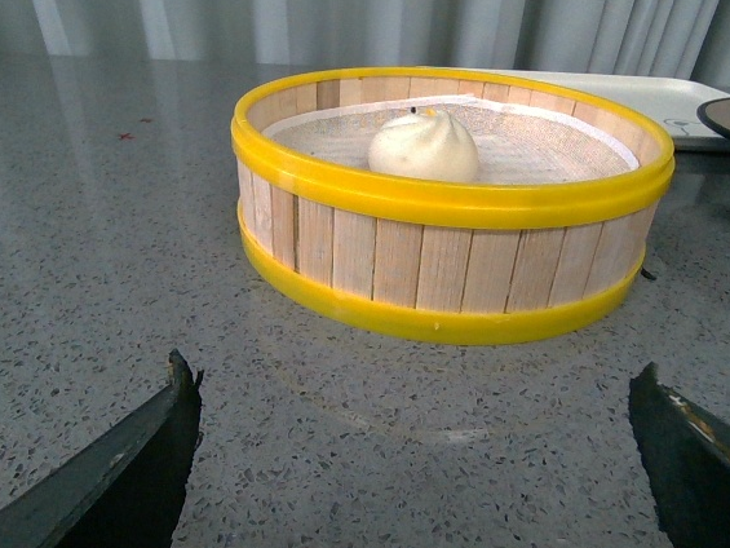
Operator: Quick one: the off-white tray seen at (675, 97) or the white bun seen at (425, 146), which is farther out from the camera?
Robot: The off-white tray
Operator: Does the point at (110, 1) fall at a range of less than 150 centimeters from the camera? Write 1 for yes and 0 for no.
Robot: 1
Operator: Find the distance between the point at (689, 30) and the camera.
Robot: 69 centimeters
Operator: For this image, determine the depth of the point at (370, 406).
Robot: 18 centimeters
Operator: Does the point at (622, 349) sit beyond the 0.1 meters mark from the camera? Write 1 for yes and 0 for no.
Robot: 1
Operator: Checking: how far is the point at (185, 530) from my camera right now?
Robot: 14 centimeters
